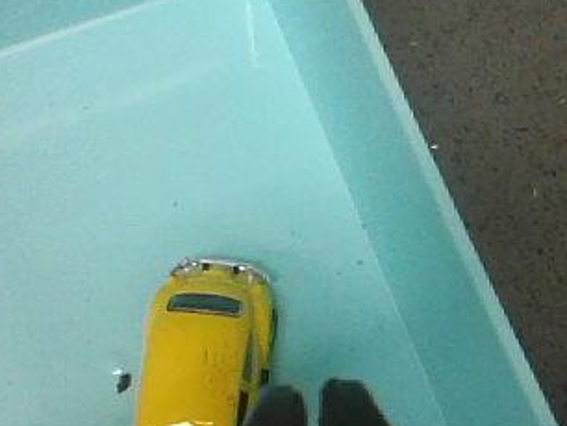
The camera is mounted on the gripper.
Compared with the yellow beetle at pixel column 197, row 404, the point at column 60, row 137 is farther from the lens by 8.0 cm.
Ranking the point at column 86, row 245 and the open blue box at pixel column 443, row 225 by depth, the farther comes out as the point at column 86, row 245.
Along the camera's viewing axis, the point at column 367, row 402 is 10.9 cm out.
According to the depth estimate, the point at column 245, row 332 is 31.3 cm from the camera.
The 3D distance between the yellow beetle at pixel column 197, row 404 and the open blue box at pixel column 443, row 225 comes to 10.2 cm.
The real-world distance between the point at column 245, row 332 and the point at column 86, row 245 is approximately 8.5 cm.
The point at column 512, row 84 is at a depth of 38.4 cm.
